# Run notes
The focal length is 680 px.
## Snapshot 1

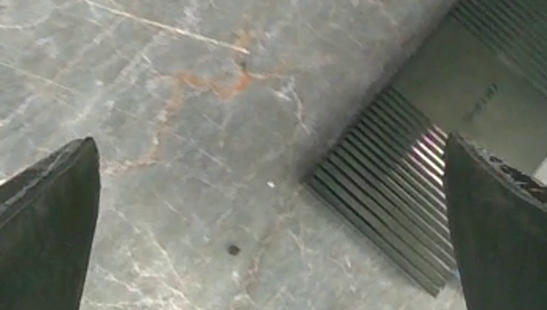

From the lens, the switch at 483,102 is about twenty-six centimetres away.
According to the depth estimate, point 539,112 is twenty-six centimetres from the camera.
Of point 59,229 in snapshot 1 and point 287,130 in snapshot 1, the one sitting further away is point 287,130 in snapshot 1.
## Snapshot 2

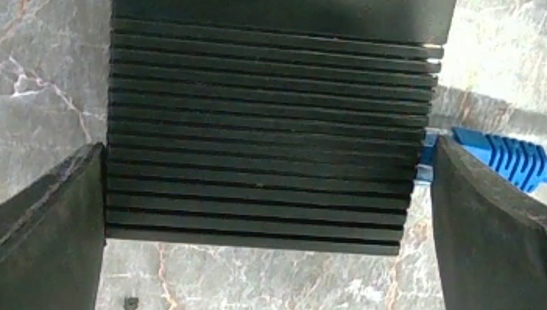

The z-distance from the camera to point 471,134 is sixteen centimetres.
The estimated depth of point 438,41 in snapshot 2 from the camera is thirteen centimetres.
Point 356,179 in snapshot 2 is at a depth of fourteen centimetres.
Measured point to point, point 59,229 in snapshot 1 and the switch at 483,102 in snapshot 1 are nineteen centimetres apart.
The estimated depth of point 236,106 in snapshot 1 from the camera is twenty-nine centimetres.
